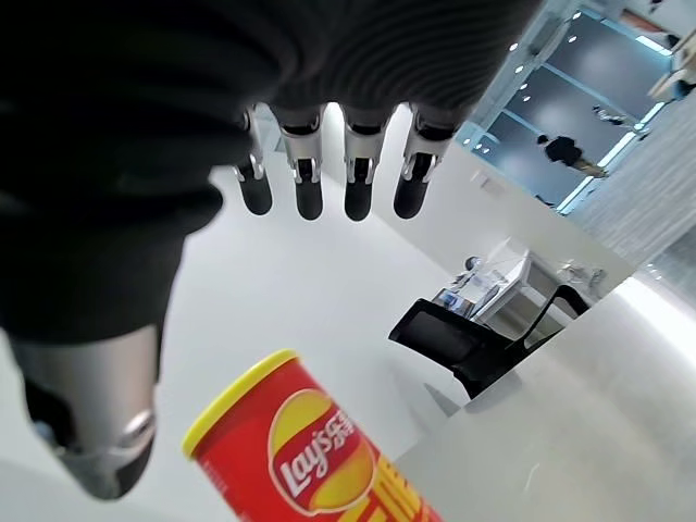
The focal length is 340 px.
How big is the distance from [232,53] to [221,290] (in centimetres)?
99.3

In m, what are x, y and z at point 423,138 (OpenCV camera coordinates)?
(0.036, -0.055, 0.136)

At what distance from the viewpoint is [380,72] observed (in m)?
0.079

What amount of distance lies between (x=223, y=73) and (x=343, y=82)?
3.9cm

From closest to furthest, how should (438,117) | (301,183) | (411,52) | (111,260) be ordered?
1. (111,260)
2. (411,52)
3. (438,117)
4. (301,183)

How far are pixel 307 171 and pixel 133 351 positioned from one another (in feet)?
0.469

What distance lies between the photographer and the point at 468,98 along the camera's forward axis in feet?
0.293

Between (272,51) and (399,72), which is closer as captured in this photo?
(272,51)

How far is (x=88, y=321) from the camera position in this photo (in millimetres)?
54

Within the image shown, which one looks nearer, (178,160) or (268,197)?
(178,160)

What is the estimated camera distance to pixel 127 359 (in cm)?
5.9

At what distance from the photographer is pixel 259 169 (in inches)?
7.06

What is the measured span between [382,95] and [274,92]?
0.032 metres

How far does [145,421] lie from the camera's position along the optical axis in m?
0.065

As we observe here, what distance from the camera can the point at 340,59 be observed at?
0.075 m

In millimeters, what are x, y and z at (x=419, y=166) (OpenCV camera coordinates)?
(40, -50, 155)

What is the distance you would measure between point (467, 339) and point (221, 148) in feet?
4.289

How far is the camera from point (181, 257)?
0.205 feet

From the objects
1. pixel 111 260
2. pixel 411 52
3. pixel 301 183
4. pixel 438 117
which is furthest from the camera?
pixel 301 183

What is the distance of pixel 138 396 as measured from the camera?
6.3 cm

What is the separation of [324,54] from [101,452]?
86 millimetres

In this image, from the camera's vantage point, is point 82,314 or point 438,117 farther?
point 438,117

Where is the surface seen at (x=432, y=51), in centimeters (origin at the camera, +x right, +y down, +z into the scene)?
(2.2, -4.8, 7.4)
